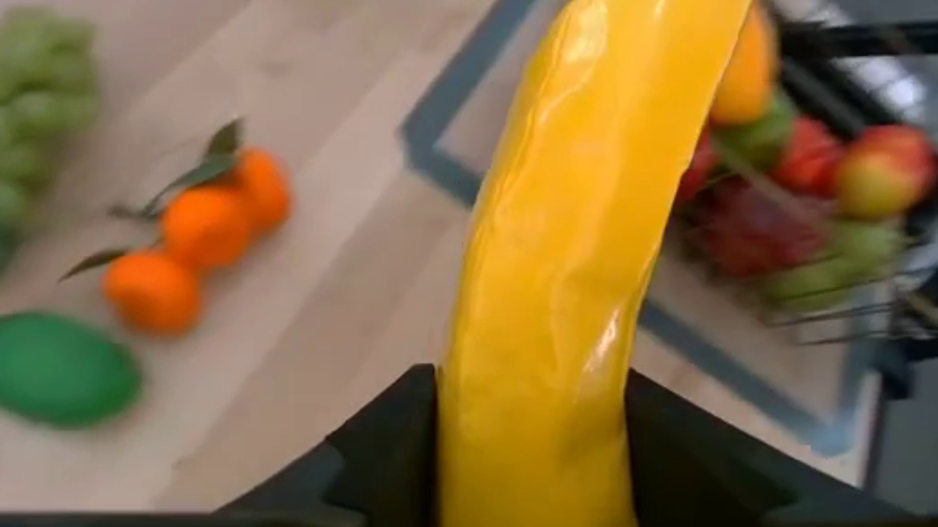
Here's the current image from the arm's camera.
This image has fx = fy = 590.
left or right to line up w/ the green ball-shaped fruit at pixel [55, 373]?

Left.

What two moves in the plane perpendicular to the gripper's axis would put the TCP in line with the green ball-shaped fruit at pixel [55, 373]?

17.9 cm left / 5.5 cm down.

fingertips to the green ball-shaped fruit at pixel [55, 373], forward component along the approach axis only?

11.7 cm.

